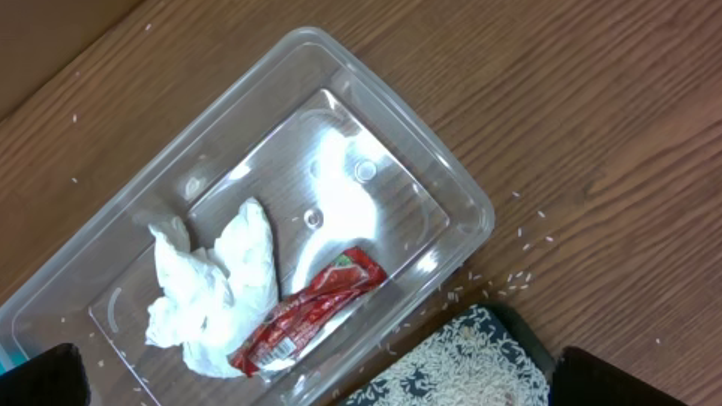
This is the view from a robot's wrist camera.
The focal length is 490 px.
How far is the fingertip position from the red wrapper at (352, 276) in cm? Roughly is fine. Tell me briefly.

30 centimeters.

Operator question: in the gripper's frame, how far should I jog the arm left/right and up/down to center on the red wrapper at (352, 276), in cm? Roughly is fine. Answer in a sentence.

Move the gripper 3 centimeters to the right and 15 centimeters down.

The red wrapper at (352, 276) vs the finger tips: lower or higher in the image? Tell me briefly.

In the image, the red wrapper at (352, 276) appears higher than the finger tips.

